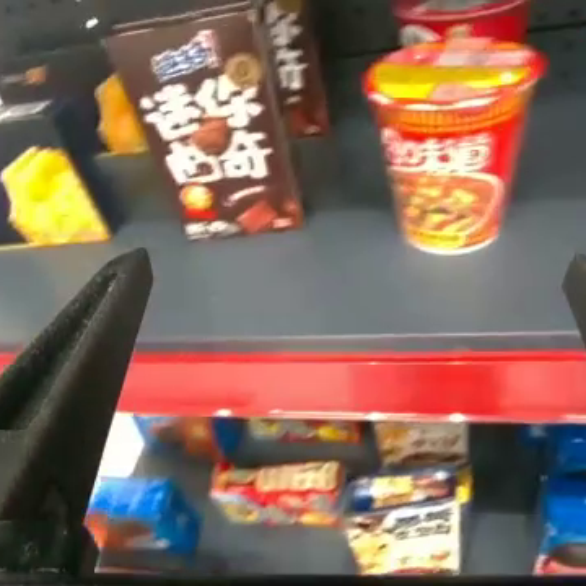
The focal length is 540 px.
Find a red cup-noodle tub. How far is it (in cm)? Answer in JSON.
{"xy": [451, 87], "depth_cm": 26.2}
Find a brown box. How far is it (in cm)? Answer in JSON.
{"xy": [191, 56], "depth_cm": 28.4}
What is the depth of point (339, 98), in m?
0.462
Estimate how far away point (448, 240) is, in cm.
32.0
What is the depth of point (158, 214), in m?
0.402
